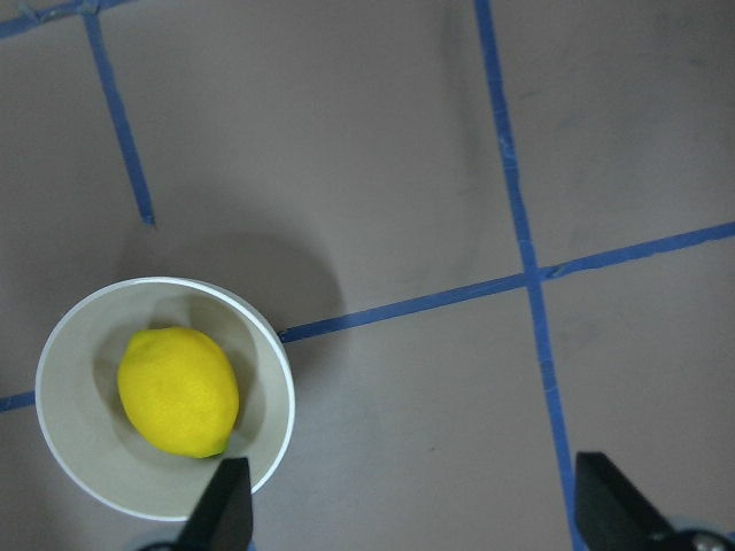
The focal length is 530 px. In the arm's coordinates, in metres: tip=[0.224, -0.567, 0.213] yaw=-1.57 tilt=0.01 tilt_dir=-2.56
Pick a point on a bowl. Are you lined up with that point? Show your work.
Bowl: pixel (146, 482)
Going straight down, the gripper lands at: (386, 322)
Offset right in the picture ≈ -0.157 m
Offset up in the picture ≈ -0.093 m
Picture right, in the arm's axes = (cos(yaw), sin(yaw)) = (cos(-1.57), sin(-1.57)) = (0.001, -1.000)
Picture up, in the arm's axes = (-sin(yaw), cos(yaw)) = (1.000, 0.001)
Move = offset right · picture right + offset up · picture up = -0.157 · (0.001, -1.000) + (-0.093) · (1.000, 0.001) = (-0.093, 0.157) m
Target = tip + move = (0.224, -0.567) + (-0.093, 0.157) = (0.131, -0.410) m
Distance to move = √((-0.093)² + 0.157²) = 0.182 m
Lined up (within 0.02 m)? 0.182 ≥ 0.02, so no
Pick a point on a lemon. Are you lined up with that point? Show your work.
Lemon: pixel (177, 385)
Going straight down, the gripper lands at: (386, 322)
Offset right in the picture ≈ -0.129 m
Offset up in the picture ≈ -0.025 m
Picture right, in the arm's axes = (cos(yaw), sin(yaw)) = (cos(-1.57), sin(-1.57)) = (0.001, -1.000)
Picture up, in the arm's axes = (-sin(yaw), cos(yaw)) = (1.000, 0.001)
Move = offset right · picture right + offset up · picture up = -0.129 · (0.001, -1.000) + (-0.025) · (1.000, 0.001) = (-0.025, 0.129) m
Target = tip + move = (0.224, -0.567) + (-0.025, 0.129) = (0.199, -0.438) m
Distance to move = √((-0.025)² + 0.129²) = 0.131 m
Lined up (within 0.02 m)? 0.131 ≥ 0.02, so no
